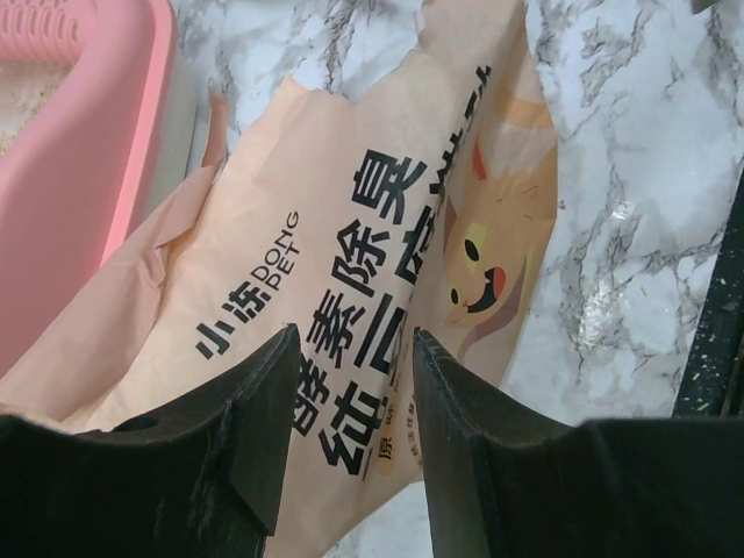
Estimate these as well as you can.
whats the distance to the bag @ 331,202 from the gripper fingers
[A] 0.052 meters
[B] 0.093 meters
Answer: [A] 0.052 meters
